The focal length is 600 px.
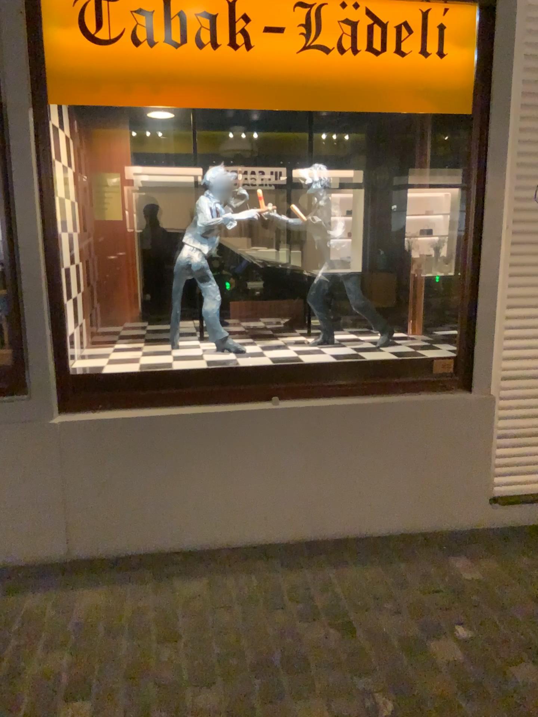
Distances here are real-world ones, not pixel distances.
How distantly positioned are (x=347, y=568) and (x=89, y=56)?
232cm

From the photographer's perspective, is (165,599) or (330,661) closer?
(330,661)

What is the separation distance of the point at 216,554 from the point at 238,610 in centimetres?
39

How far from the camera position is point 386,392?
2.74m

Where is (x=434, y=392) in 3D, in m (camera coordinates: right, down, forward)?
(0.76, 0.19, 2.74)

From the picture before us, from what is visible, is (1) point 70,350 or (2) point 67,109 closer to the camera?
(2) point 67,109

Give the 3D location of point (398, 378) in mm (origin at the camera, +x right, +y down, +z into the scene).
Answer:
(616, 130, 2828)

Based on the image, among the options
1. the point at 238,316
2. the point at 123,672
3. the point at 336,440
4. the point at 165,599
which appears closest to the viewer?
the point at 123,672

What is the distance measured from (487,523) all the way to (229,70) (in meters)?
2.37

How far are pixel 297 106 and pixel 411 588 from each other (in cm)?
203

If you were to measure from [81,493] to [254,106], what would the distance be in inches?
69.5

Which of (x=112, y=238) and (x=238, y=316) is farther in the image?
(x=238, y=316)

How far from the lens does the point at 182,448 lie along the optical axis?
8.41 feet

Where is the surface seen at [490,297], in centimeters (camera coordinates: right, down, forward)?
(101, -24, 270)

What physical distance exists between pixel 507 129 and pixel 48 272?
2.01 meters

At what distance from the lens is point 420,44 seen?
8.25ft

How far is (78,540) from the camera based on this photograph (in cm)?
256

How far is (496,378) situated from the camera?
278 cm

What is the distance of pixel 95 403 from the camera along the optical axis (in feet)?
8.38

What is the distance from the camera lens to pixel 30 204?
7.49ft

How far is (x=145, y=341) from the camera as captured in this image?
3.05 metres

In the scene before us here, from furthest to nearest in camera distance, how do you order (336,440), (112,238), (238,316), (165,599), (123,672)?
(238,316) > (336,440) > (112,238) > (165,599) > (123,672)

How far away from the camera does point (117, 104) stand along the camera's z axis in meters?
2.36
